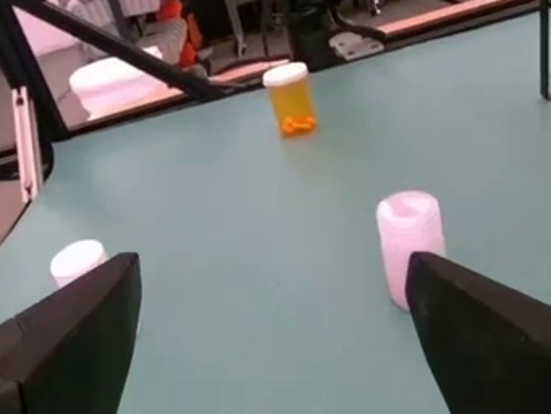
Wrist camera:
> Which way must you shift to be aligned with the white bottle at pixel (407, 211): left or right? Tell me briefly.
Right, that's it.
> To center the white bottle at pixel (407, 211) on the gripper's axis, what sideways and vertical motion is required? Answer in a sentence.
Go 85 mm right and 53 mm down.
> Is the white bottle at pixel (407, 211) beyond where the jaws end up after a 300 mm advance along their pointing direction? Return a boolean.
False
